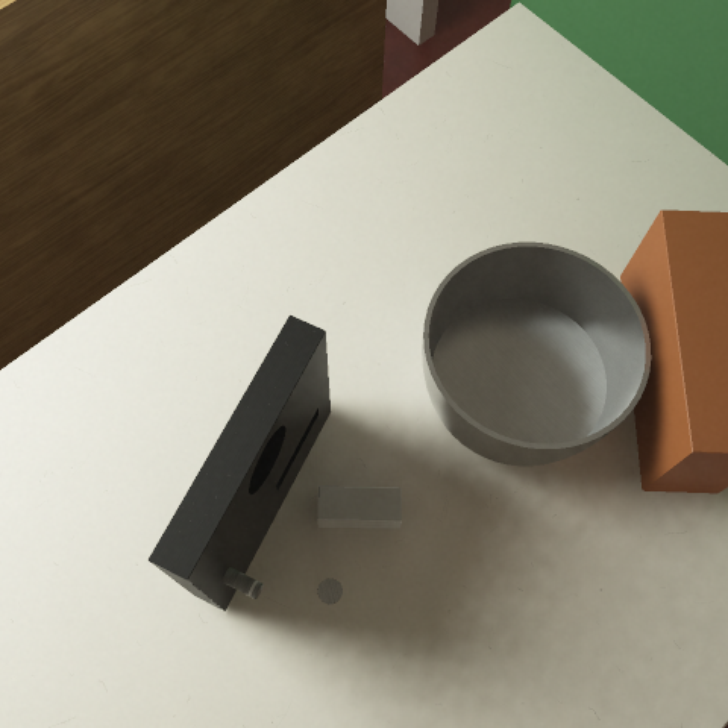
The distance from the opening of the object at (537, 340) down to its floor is 8 cm.
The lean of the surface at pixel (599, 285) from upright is 3°.
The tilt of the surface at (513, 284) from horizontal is 80°.
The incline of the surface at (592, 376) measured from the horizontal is 0°.
